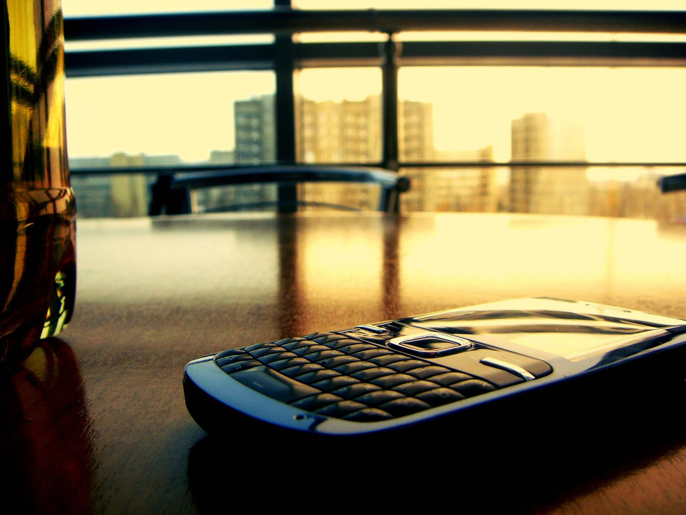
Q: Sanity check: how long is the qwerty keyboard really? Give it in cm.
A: 5.5 centimetres
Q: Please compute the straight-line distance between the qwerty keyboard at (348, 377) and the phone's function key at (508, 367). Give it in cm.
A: 3.2 centimetres
